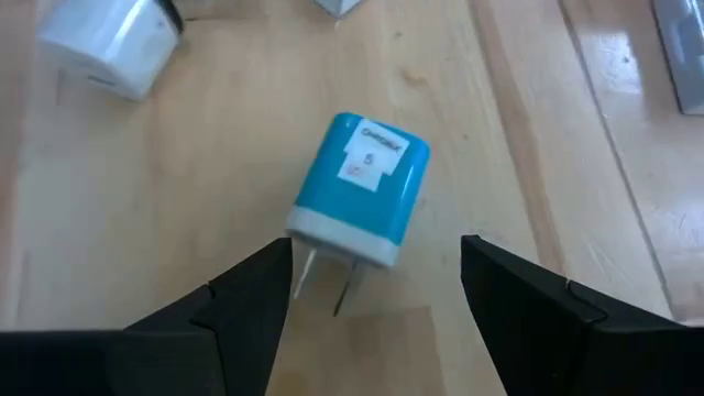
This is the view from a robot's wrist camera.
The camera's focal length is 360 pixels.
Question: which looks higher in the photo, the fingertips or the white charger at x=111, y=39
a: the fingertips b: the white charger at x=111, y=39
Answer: b

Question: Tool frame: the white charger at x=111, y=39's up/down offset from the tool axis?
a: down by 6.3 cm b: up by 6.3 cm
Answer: b

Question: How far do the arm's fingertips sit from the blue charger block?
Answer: 2.0 cm

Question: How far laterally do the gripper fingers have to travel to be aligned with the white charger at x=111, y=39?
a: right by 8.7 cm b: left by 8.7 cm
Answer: b

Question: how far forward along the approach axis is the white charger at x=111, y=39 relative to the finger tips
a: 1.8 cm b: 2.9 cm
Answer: b

